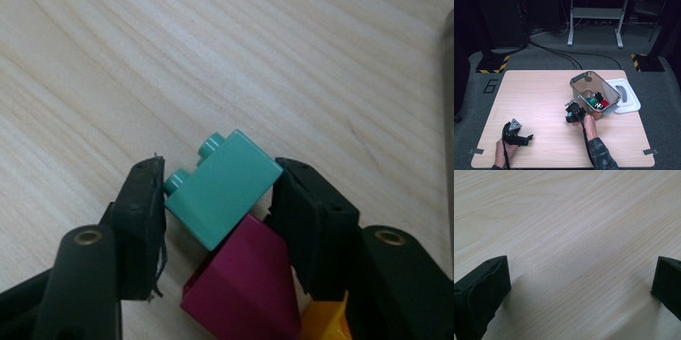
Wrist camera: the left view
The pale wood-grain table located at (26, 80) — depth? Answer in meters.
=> 0.135m
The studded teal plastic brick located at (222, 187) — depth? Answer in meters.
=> 0.088m
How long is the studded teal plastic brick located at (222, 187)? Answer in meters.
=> 0.029m
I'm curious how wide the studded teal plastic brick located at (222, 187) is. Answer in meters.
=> 0.018m
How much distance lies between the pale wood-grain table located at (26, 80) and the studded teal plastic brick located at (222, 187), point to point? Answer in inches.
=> 3.9in
